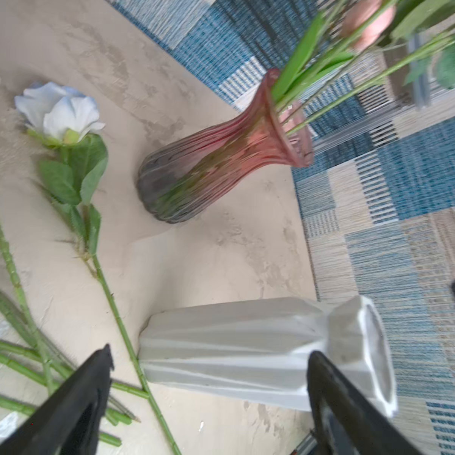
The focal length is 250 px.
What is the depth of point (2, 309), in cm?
21.5
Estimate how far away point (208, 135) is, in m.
0.295
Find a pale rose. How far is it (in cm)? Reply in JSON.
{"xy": [55, 108], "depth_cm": 24.5}
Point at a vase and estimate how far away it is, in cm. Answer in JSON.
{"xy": [190, 173], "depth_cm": 30.8}
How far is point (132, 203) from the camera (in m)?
0.347
